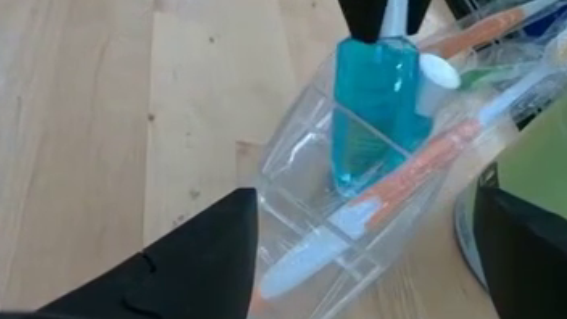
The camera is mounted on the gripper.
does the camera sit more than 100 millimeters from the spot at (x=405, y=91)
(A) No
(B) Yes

B

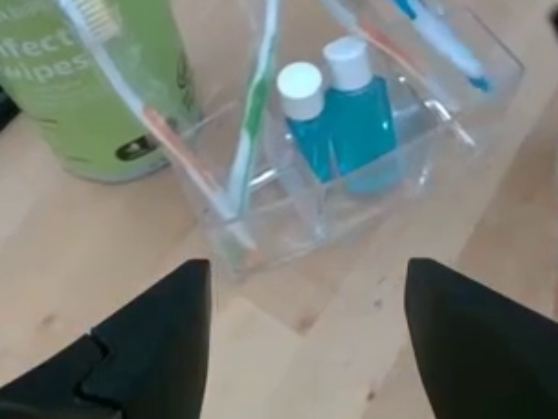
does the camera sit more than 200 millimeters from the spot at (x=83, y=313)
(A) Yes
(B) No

A

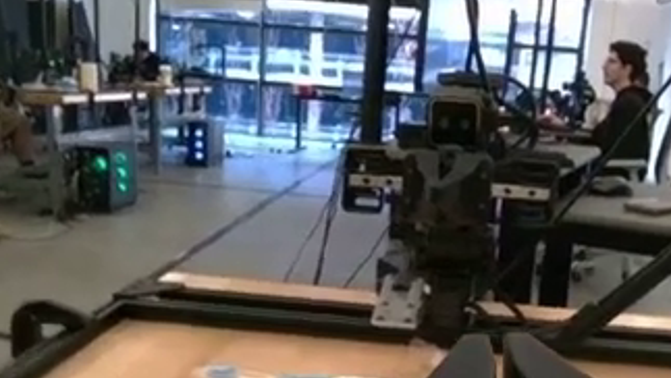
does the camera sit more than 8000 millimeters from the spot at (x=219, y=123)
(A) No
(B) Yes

A

